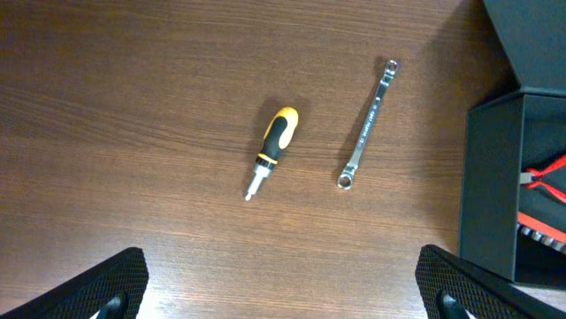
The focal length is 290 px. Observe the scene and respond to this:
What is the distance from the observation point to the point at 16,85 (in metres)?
0.37

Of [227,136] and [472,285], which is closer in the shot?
[472,285]

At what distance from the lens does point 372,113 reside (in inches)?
13.59

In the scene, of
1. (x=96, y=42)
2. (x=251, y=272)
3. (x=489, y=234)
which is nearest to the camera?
(x=489, y=234)

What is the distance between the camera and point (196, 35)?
0.37 m

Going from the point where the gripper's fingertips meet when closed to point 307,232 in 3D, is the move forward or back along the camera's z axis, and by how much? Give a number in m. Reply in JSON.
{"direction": "forward", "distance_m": 0.252}

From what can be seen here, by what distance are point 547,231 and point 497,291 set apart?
363mm

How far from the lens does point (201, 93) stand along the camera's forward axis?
363 mm

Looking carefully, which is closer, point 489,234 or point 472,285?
point 472,285

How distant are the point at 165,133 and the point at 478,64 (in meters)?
0.40

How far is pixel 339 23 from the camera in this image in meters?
0.36

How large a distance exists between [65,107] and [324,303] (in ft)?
1.34

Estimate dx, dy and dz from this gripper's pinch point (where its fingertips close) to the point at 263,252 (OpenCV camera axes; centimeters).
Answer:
(-2.3, 7.7, 25.2)

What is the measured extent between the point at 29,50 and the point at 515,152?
0.58 m

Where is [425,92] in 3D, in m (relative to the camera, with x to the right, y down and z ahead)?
(0.176, -0.083, 0.354)

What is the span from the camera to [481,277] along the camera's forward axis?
6.9 centimetres

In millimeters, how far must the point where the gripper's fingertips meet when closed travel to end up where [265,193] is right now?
257

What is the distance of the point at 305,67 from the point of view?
0.36 m

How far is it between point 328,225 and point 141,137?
0.26 meters

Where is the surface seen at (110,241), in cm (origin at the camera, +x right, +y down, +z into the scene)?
(-21.4, 10.1, 35.3)

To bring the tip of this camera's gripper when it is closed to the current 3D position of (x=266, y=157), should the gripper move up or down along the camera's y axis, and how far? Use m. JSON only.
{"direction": "up", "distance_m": 0.037}

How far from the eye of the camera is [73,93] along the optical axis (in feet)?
1.21

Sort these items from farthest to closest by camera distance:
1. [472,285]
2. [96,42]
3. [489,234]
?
[96,42] > [489,234] > [472,285]

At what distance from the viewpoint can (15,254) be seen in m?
0.36

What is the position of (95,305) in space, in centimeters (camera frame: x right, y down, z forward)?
(-4.7, 3.6, 7.1)

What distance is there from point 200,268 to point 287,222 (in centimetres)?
12.0
